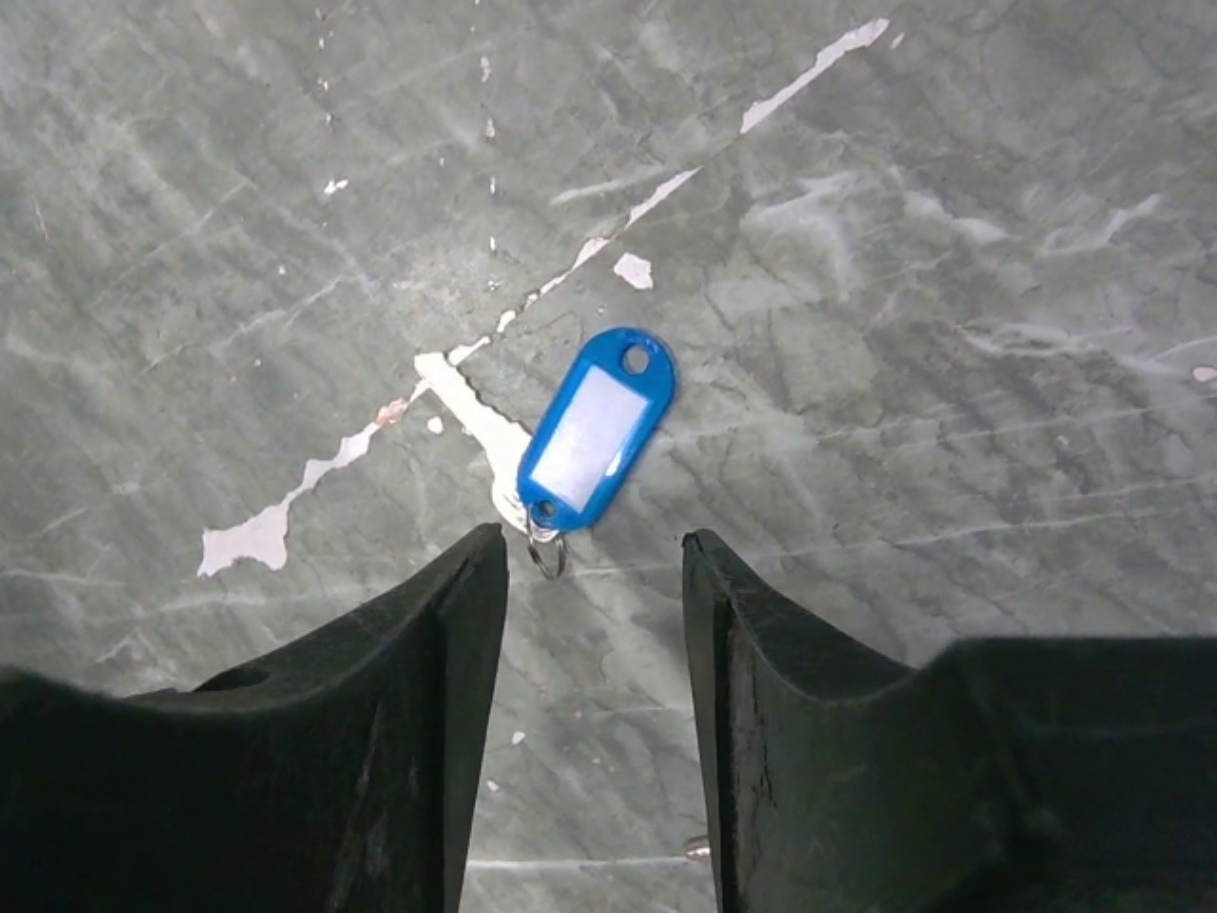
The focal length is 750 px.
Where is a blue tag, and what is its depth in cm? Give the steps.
Position in the image: (611, 404)
Edge pixels: (538, 526), (649, 335)
Size in pixels = √((649 - 538)² + (526 - 335)²) = 221 px
True size ≈ 5.0 cm
Distance from the camera = focal length × true size / size in pixels = 750 × 5.0 / 221 = 17.0 cm
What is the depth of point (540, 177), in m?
0.158
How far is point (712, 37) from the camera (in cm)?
14.2
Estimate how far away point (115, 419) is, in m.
0.208
